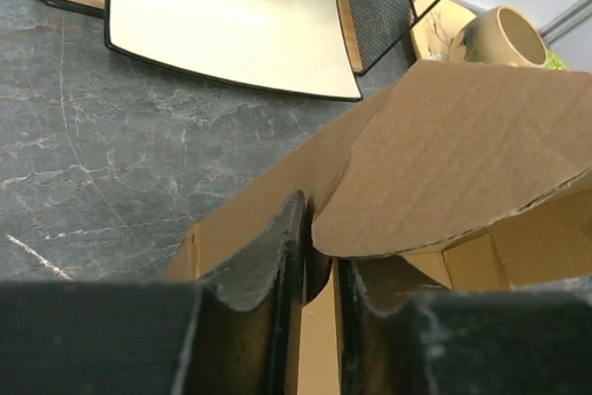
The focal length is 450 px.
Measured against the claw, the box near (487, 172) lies right.
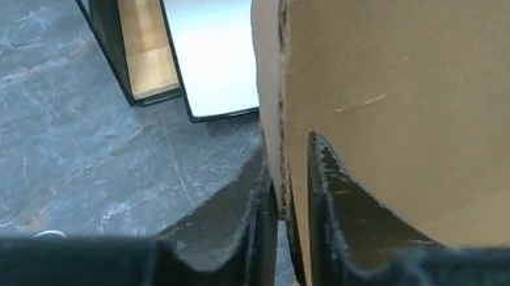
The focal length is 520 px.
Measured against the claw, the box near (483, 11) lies right.
